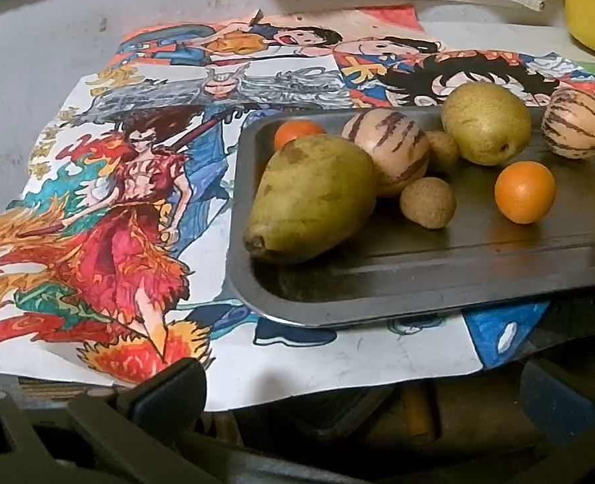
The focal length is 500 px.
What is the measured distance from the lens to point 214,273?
0.806 feet

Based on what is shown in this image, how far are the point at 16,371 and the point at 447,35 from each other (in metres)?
0.581

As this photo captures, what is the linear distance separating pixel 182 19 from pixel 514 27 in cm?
45.0

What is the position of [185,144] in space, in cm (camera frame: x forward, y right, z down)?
(34.0, -8.0, -6.8)

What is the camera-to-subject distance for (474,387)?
1.700ft

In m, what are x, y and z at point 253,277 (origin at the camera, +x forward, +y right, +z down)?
(0.212, -0.019, 0.015)

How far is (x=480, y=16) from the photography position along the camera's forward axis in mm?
600

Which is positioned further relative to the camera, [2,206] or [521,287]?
[2,206]

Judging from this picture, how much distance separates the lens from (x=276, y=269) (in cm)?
23.5

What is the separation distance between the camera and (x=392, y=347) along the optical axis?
0.198 metres

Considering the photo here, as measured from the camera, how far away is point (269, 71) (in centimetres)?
44.8

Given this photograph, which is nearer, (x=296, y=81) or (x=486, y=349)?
(x=486, y=349)

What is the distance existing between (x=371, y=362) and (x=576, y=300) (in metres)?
0.104

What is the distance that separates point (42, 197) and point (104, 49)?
0.369 metres

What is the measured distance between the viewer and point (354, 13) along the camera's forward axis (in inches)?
23.14

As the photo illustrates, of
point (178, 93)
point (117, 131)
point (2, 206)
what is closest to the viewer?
point (117, 131)

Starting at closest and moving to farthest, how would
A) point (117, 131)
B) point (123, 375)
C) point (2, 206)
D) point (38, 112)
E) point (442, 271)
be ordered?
point (123, 375), point (442, 271), point (117, 131), point (38, 112), point (2, 206)

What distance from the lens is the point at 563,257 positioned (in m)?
0.235

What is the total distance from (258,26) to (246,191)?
0.394 metres

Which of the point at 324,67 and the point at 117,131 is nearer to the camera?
the point at 117,131

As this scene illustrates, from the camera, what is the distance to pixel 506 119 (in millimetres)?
275

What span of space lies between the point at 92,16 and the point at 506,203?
1.855 ft

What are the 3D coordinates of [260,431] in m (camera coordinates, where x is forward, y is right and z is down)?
(0.439, -0.038, 0.177)
